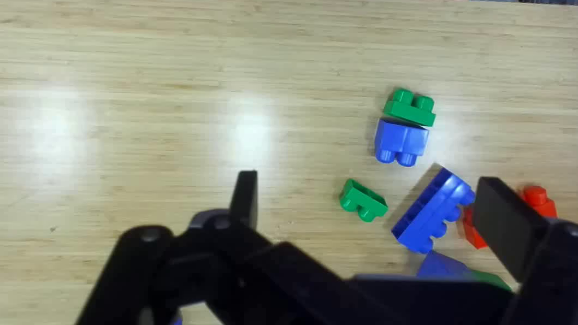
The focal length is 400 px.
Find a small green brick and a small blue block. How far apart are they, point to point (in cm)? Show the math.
Small green brick: at (360, 199), depth: about 57.2 cm
Small blue block: at (448, 193), depth: about 58.0 cm
Difference in the image plane: about 12.8 cm
Depth difference = 58.0 - 57.2 = 0.8 cm
Straight-line distance = sqrt(difference in the image plane^2 + depth difference^2) = sqrt(12.8^2 + 0.8^2) = 12.8 cm
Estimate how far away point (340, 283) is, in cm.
8.6
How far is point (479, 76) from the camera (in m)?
0.575
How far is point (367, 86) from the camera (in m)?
0.567
